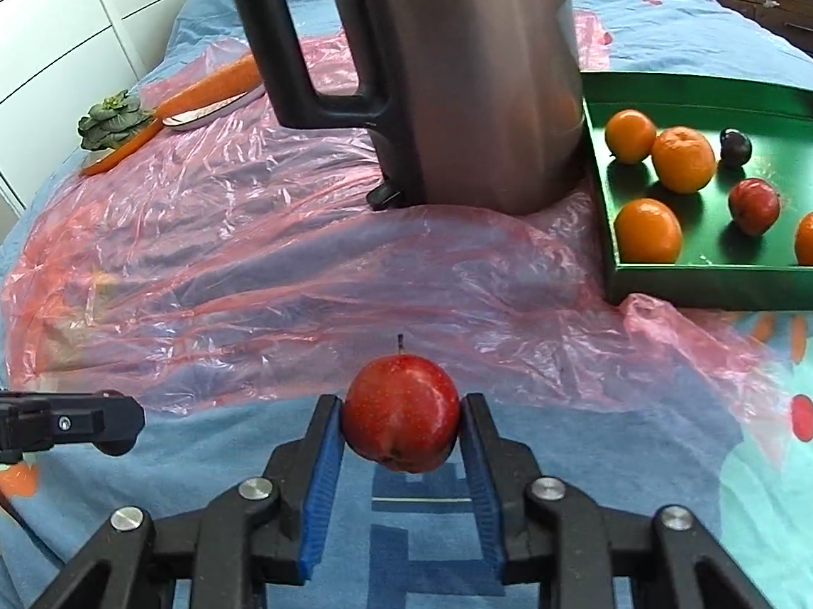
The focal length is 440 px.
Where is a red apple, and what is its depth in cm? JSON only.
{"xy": [401, 411], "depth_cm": 10.6}
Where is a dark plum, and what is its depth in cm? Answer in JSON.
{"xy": [735, 146], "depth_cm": 22.5}
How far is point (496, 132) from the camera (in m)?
0.227
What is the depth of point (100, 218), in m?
0.410
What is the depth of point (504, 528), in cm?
7.1
